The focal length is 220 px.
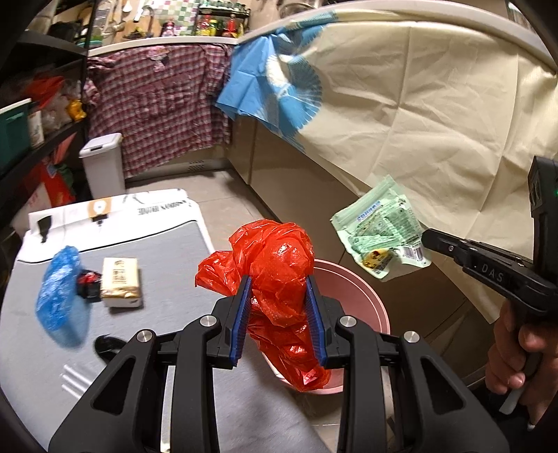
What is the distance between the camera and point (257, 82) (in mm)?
655

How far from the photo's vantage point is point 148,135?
88.8 centimetres

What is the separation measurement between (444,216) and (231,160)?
109.7cm

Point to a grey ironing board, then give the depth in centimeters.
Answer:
(157,244), 31.6 centimeters

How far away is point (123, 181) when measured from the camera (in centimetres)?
89.6

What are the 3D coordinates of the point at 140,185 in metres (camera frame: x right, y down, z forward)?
(-0.785, -0.237, 1.019)

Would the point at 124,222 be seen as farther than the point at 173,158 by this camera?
No

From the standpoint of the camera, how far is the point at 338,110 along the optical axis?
391 mm

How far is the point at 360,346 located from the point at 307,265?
61mm

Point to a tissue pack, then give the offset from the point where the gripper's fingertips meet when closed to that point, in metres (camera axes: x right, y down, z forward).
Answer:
(120, 282), offset (-0.204, 0.037, 0.084)

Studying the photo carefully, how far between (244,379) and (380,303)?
0.266m

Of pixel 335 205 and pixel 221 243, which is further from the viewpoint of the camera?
pixel 221 243

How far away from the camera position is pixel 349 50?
0.300 m

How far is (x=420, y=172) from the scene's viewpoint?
0.269 metres

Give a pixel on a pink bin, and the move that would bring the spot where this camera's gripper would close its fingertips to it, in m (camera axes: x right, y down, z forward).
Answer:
(362,296), offset (0.159, 0.097, 0.240)

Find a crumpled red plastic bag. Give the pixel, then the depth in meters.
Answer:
(275, 264), 0.114 meters

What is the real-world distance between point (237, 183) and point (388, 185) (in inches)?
41.74

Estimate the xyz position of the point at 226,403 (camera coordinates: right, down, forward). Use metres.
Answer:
(-0.053, 0.179, 0.158)

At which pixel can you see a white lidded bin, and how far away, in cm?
(103, 163), 67.4 cm

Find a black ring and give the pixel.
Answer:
(107,344)

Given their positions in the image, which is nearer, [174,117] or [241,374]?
[241,374]

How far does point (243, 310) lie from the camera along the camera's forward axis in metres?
0.088

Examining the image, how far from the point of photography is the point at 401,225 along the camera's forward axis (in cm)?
19.9
